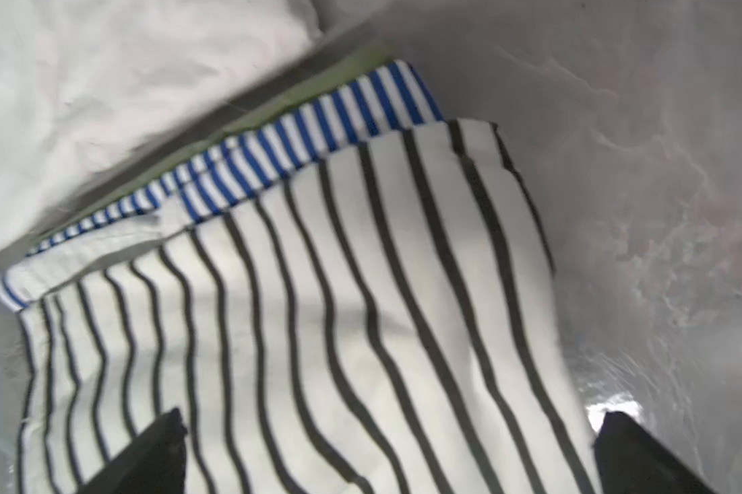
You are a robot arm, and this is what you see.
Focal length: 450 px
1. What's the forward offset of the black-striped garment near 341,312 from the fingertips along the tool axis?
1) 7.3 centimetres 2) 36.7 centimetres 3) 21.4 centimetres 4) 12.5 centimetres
1
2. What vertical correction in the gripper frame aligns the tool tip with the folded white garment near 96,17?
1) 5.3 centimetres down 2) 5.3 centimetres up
2
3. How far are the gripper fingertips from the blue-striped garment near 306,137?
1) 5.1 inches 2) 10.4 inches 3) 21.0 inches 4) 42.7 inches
1
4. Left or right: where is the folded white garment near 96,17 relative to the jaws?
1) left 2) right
1
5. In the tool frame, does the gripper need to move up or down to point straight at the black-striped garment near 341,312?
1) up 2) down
2
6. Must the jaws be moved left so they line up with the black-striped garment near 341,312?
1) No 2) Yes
2
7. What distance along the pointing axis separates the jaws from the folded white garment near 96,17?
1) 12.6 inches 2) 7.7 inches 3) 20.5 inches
2
